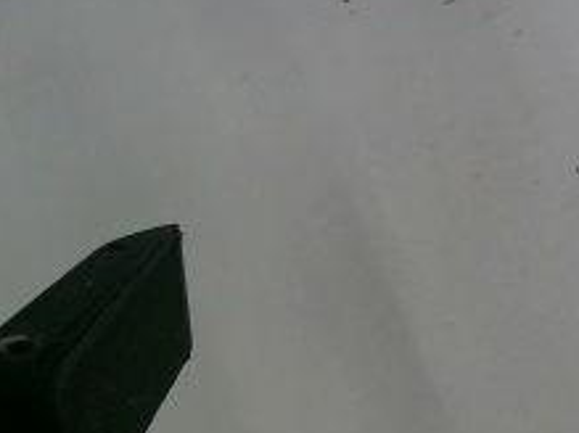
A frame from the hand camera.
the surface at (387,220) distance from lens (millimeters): 214
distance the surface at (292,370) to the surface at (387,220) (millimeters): 65
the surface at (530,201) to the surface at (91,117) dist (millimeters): 170
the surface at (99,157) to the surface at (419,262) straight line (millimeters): 126
